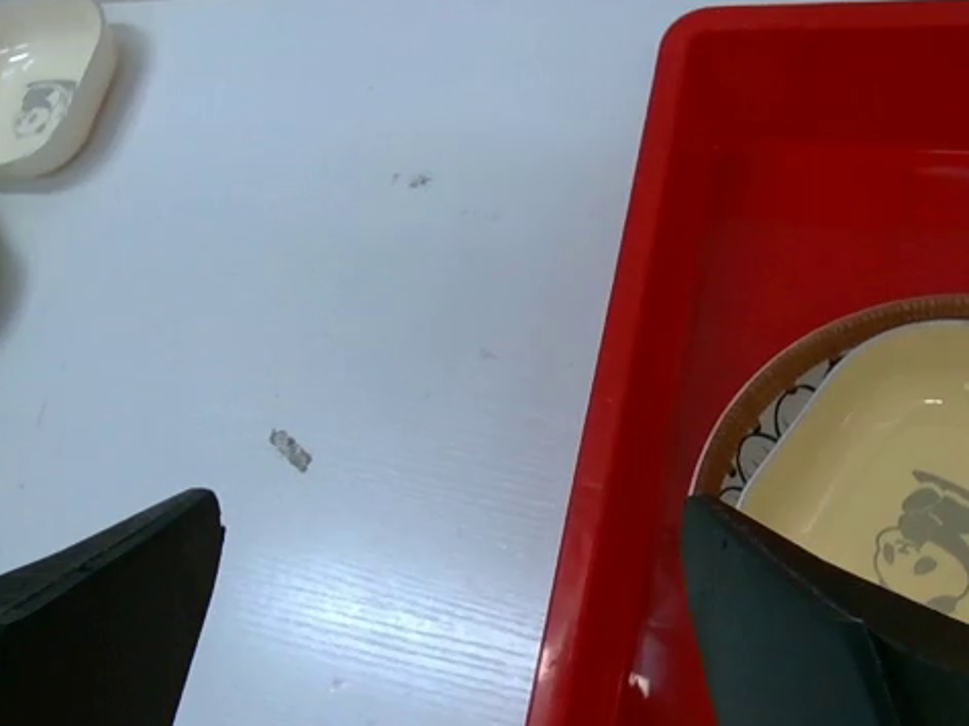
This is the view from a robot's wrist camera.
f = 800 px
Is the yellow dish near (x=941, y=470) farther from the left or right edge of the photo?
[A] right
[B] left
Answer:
B
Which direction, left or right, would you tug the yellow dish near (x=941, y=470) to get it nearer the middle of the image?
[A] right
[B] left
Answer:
B
